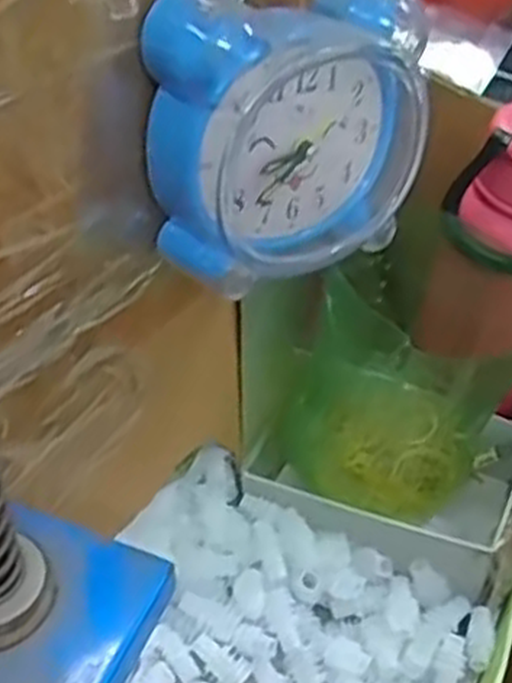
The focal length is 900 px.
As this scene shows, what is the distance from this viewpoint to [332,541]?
478 millimetres

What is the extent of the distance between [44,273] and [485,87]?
738 millimetres

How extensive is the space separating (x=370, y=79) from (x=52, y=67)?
4.46 inches

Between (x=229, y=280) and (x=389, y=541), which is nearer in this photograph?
(x=229, y=280)

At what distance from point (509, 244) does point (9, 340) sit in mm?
289

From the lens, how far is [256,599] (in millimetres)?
459

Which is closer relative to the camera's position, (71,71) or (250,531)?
(71,71)

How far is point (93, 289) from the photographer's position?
308mm

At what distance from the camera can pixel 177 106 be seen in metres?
0.286

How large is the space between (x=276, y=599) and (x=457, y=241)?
21.0 cm

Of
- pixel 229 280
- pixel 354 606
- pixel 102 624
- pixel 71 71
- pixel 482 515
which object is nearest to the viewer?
pixel 102 624

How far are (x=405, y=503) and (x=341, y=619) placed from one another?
2.88 inches

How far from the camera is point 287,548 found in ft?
1.539

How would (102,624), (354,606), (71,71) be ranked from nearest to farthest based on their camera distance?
(102,624) → (71,71) → (354,606)

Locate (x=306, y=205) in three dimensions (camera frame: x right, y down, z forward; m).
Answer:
(0.018, -0.049, 0.328)

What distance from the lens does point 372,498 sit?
493 millimetres

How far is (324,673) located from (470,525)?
136 millimetres

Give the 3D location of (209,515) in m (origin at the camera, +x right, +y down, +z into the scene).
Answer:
(-0.024, 0.092, 0.472)

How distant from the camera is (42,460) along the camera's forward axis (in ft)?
1.102

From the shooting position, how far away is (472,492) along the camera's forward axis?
54.7 cm

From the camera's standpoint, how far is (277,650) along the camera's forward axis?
45.4 cm

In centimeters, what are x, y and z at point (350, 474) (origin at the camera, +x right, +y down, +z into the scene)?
(5.3, 7.5, 49.8)

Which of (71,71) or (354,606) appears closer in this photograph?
(71,71)
